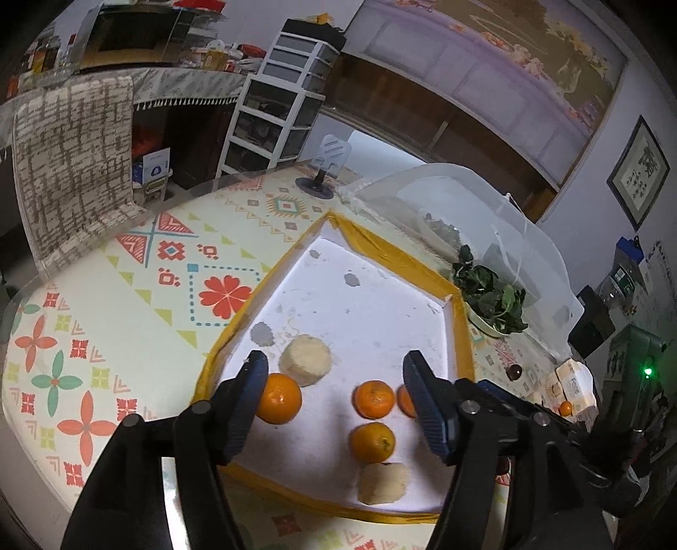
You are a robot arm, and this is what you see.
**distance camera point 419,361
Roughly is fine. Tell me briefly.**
Roughly 101mm from the viewpoint.

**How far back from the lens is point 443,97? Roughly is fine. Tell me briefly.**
1023mm from the camera.

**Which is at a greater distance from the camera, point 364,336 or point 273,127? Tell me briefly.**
Point 273,127 is further away.

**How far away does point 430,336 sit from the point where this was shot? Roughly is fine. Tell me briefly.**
319mm.

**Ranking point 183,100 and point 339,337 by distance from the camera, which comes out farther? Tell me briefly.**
Point 183,100 is deeper.

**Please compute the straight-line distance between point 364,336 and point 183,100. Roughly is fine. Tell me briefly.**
Around 1305mm, point to point.

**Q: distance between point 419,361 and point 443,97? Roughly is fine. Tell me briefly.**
About 1491mm, straight-line.

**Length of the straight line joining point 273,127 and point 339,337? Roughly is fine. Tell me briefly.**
1347mm or so.

